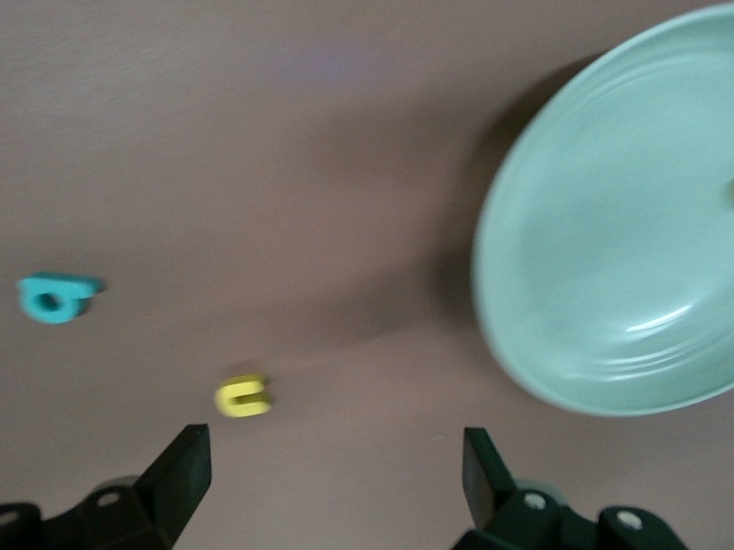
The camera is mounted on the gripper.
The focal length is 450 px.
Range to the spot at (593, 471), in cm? 29.8cm
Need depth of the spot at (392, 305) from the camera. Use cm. 23.8cm
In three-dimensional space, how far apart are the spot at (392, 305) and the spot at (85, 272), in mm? 156mm
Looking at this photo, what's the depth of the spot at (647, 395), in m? 0.251m
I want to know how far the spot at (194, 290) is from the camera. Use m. 0.228m
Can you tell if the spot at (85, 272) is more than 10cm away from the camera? Yes
